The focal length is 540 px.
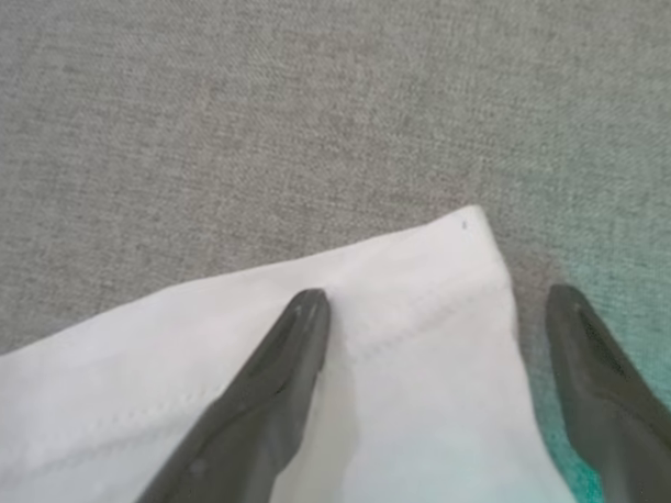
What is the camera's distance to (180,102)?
119 mm

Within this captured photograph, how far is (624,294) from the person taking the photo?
91 mm

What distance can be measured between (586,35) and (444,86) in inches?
1.23

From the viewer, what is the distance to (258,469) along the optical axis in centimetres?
7.7

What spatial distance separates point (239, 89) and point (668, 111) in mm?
86

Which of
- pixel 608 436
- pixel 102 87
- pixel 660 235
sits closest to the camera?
pixel 608 436

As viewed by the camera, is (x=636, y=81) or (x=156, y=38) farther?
(x=156, y=38)

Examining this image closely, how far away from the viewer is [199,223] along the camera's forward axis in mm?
112

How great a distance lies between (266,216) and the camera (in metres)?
0.109

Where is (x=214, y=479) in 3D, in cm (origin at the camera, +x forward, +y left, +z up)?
(7.1, 1.5, -2.9)

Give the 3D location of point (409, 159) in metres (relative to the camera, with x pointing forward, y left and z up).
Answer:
(0.105, -0.014, 0.018)

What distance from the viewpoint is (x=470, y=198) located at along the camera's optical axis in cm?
10.1

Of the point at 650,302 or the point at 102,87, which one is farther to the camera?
the point at 102,87

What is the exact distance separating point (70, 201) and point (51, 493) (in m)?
0.055

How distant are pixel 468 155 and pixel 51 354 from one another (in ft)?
0.287

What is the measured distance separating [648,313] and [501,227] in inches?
1.21

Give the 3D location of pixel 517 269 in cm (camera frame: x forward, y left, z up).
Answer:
(9.6, -3.3, -0.3)

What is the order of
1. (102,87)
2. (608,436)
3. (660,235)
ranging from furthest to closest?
(102,87)
(660,235)
(608,436)

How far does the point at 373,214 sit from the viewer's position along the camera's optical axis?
0.104 m

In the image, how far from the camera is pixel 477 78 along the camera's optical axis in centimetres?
10.7

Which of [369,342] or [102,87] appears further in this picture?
[102,87]

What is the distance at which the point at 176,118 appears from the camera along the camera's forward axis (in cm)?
11.8

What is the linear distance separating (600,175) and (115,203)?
0.095m
